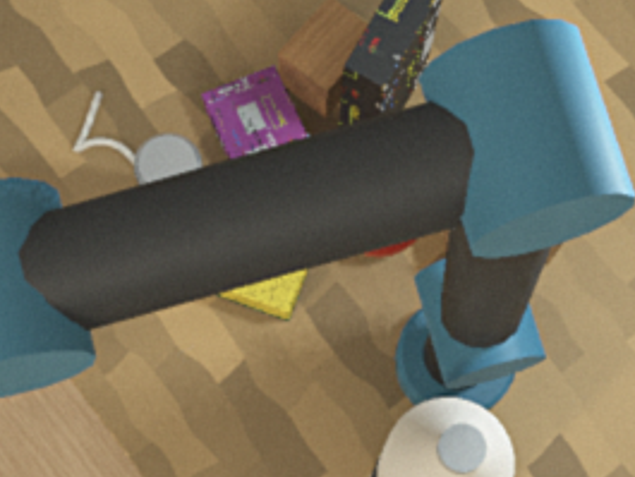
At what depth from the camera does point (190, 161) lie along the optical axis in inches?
42.34

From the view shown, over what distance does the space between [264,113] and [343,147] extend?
601mm

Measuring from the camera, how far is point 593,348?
1.176 m

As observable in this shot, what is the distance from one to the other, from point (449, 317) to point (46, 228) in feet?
1.237

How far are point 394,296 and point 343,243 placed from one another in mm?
580

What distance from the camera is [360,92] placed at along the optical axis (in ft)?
3.562

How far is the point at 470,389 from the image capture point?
1.129 m

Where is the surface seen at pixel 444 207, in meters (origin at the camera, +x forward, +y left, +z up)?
(0.603, -0.056, 0.014)

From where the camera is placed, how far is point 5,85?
123.5cm

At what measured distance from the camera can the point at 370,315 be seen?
1.181 metres

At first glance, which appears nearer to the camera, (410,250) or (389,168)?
(389,168)

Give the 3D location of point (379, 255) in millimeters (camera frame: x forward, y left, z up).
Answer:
(1156, -53, -14)

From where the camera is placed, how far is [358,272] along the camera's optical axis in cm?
119.1

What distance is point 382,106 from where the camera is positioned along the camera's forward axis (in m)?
1.093

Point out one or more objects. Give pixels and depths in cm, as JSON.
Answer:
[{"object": "box", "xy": [391, 49], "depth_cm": 106.0}, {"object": "block", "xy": [319, 56], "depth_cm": 117.8}, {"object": "bottle", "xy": [439, 473], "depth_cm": 86.3}]

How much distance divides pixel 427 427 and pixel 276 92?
1.383 ft
